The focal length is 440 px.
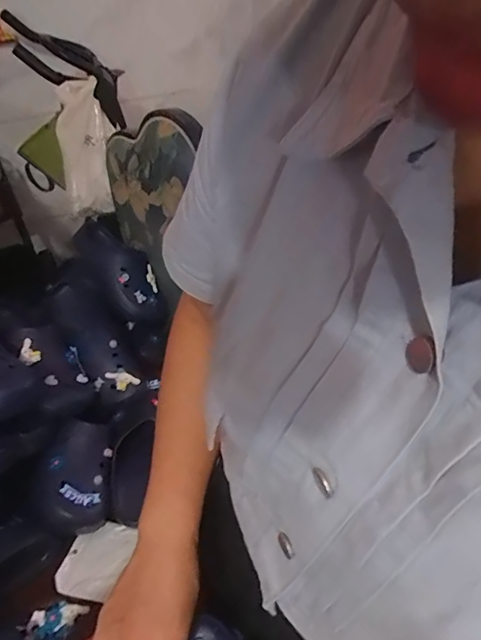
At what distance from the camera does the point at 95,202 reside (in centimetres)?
123.1

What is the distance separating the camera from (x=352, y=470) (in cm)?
19.7

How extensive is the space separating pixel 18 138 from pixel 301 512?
1888mm

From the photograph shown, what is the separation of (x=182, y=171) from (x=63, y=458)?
0.533 m

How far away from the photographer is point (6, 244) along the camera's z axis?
1.645m

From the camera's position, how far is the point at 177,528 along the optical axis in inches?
15.27

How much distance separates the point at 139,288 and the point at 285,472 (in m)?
0.774

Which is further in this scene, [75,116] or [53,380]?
[75,116]

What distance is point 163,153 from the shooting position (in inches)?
30.16

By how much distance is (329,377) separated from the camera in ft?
0.685

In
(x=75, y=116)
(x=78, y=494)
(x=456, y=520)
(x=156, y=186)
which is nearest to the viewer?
(x=456, y=520)

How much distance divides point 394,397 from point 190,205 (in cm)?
20.9

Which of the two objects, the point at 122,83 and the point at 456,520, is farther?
the point at 122,83

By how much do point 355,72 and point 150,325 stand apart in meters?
0.824

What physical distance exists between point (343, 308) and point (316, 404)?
1.89 inches

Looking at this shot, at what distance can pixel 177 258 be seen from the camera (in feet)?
1.185

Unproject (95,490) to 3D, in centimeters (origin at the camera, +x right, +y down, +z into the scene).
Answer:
(-24.4, 28.7, 74.6)

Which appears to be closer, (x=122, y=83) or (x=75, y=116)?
(x=75, y=116)

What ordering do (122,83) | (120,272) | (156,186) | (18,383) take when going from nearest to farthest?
(18,383) → (156,186) → (120,272) → (122,83)

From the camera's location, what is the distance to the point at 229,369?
25.4 cm

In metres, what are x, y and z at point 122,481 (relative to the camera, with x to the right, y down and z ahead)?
(-0.205, 0.282, 0.771)

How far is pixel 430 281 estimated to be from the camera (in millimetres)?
146

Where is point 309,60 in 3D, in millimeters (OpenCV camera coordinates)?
(33, -125, 212)
